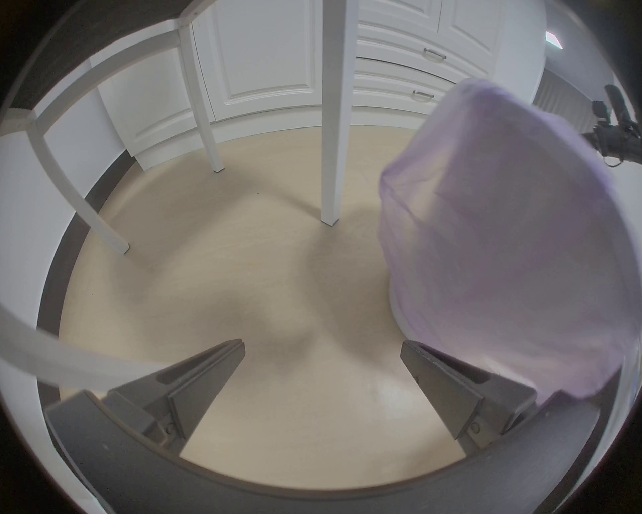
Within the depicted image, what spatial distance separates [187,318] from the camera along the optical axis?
0.688 ft

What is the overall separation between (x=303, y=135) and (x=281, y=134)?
0.084 meters

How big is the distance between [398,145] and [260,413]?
75.4cm

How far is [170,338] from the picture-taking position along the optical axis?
0.192m

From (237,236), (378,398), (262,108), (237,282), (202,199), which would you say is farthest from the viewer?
(262,108)

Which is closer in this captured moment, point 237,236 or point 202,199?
point 237,236

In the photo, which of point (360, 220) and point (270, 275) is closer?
point (270, 275)

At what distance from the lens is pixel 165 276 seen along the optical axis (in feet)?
0.794

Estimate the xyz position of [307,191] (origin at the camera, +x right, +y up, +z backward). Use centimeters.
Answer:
(-2.8, 13.8, -34.8)

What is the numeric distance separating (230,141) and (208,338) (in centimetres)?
65.9

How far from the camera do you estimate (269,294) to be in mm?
234

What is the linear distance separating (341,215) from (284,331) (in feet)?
0.718

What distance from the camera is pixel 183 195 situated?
1.176 ft

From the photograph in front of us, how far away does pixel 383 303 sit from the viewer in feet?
0.755

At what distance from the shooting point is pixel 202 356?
0.064m

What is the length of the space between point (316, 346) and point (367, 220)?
229 mm

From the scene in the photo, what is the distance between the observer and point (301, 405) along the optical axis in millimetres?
165

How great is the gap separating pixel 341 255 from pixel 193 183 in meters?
0.444

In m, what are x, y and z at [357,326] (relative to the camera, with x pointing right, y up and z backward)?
(0.048, -0.089, -0.214)

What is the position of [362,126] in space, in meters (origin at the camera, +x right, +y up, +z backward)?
(0.170, 0.531, -0.585)

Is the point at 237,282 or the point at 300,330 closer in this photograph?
the point at 300,330

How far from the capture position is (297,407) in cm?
16.3

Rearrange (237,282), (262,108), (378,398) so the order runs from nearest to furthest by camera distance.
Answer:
(378,398) → (237,282) → (262,108)
